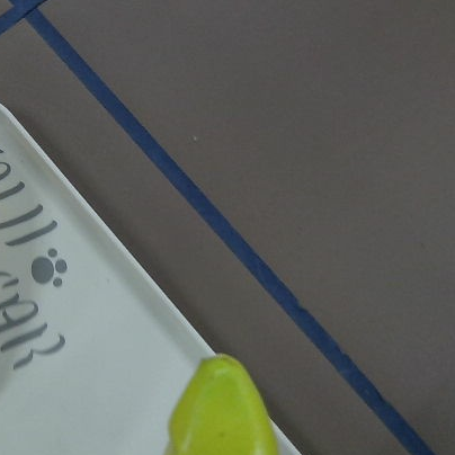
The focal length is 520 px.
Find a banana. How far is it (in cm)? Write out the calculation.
Position in the image: (222, 442)
Edges: (170, 420), (269, 420)
Apparent size = 269 - 170 = 99 px
Actual size ≈ 2.7 cm
Depth = focal length * actual size / apparent size = 520 * 2.7 / 99 = 14.2 cm
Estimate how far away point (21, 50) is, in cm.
30.8
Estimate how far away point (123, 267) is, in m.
0.284
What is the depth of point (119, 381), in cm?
27.5
